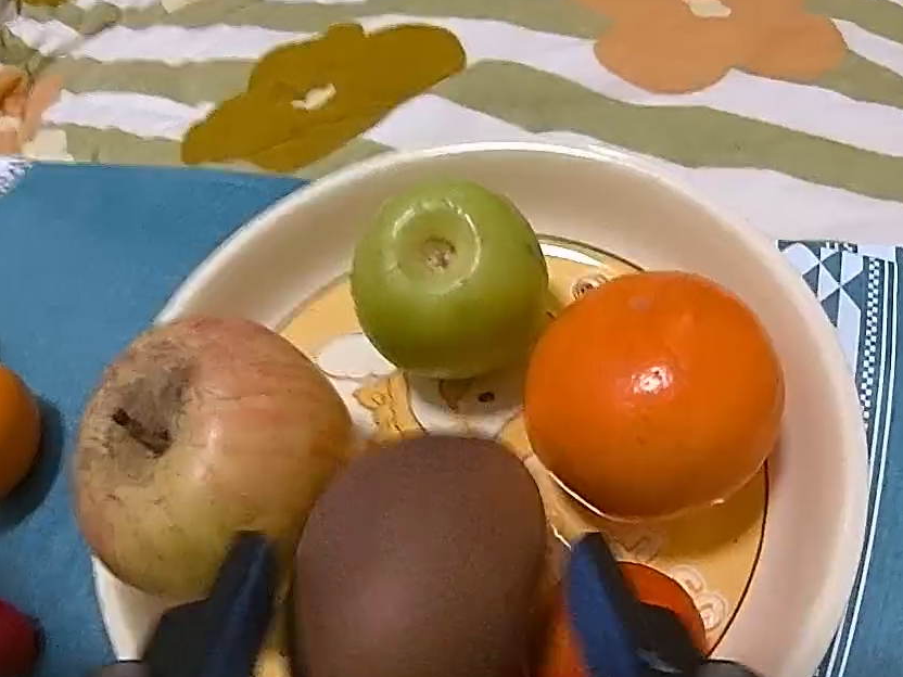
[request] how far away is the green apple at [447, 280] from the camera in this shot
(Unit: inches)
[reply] 6.2 inches.
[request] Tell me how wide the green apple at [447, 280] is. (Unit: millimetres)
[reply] 49 millimetres.
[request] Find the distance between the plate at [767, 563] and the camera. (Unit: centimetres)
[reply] 13.9 centimetres.
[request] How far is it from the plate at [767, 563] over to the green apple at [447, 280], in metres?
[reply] 0.103 metres.
